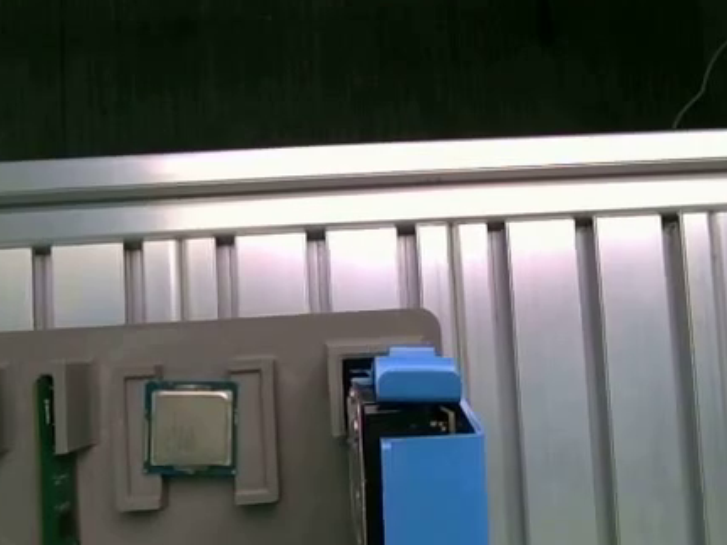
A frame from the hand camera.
The small square chip measures 3.5 centimetres across.
The z-distance from the camera to the small square chip is 26.3 centimetres.
